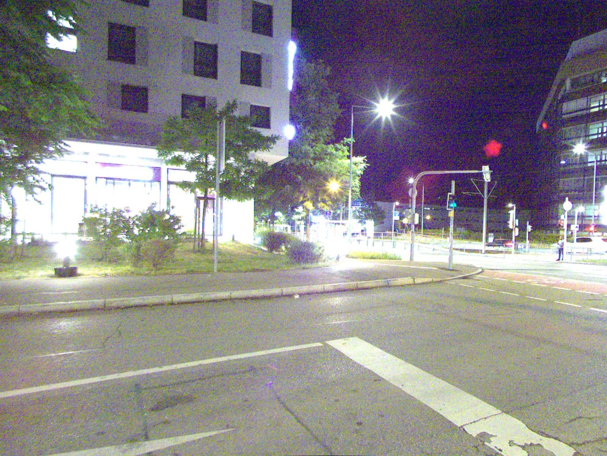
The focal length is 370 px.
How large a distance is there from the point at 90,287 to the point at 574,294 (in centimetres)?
1053

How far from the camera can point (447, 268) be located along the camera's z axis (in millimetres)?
13370

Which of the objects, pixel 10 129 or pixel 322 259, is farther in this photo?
pixel 322 259

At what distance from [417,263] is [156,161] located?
14.1m

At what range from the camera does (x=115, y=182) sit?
1970 cm

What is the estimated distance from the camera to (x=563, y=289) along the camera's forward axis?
9.19 metres

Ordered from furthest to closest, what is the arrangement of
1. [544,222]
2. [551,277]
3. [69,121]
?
[544,222] → [551,277] → [69,121]

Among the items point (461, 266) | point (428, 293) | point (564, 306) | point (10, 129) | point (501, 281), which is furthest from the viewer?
point (461, 266)

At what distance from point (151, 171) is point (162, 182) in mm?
731

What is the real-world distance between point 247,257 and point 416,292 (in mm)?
5975

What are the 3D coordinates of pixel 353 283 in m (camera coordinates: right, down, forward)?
(1.24, 1.33, 9.16)

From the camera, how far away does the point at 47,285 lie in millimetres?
7149

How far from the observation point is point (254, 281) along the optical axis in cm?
854

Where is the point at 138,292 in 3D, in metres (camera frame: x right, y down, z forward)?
(-2.99, 1.13, 7.04)

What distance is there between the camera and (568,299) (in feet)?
26.0

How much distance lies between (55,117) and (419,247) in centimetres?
3362

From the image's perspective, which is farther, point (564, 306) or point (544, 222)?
point (544, 222)

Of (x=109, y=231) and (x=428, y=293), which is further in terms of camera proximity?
(x=109, y=231)

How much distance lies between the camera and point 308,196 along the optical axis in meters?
31.2

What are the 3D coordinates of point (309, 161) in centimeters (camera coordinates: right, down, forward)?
(52, -507, 2982)

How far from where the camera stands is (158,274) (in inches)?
347

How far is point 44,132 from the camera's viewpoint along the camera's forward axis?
1053 cm

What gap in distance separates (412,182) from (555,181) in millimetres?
48536
